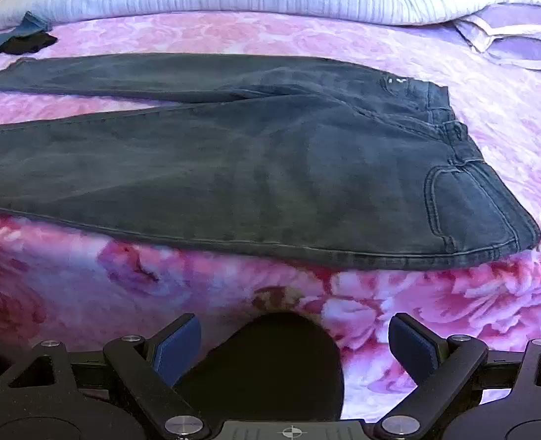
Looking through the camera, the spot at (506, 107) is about 52 cm away.
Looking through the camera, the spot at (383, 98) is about 46 cm away.
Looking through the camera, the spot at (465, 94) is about 53 cm away.
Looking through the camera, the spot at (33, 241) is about 27 cm away.
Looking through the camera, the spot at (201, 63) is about 49 cm away.
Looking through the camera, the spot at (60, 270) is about 28 cm away.
